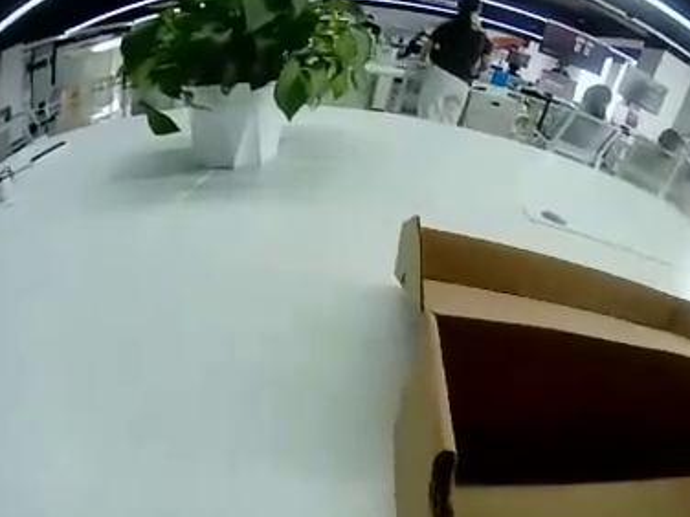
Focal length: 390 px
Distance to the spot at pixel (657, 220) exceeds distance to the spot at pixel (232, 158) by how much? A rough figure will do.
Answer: 0.15 m
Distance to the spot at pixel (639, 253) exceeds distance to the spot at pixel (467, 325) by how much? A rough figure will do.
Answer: 0.33 m
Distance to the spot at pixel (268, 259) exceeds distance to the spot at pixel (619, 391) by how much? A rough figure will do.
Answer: 0.20 m
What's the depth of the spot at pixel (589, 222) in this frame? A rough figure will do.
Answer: 0.54 m
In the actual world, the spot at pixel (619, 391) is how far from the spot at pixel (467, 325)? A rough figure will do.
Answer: 0.09 m
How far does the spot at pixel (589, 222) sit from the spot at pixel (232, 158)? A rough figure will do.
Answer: 0.55 m
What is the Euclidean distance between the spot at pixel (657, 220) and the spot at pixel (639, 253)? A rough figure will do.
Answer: 0.34 m
